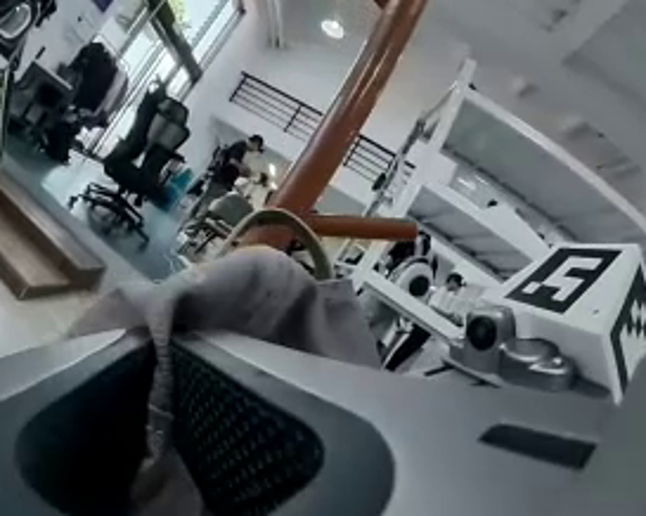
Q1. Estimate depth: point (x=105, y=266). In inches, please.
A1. 77.0 in, roughly.

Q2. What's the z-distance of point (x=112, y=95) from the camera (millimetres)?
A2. It's about 3473 mm away.

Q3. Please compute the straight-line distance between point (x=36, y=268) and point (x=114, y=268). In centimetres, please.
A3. The distance is about 60.4 cm.

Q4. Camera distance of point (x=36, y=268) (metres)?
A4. Around 1.431 m.

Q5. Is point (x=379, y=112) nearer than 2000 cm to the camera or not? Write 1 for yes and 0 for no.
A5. 1

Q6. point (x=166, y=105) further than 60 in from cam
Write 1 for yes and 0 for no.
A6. 1

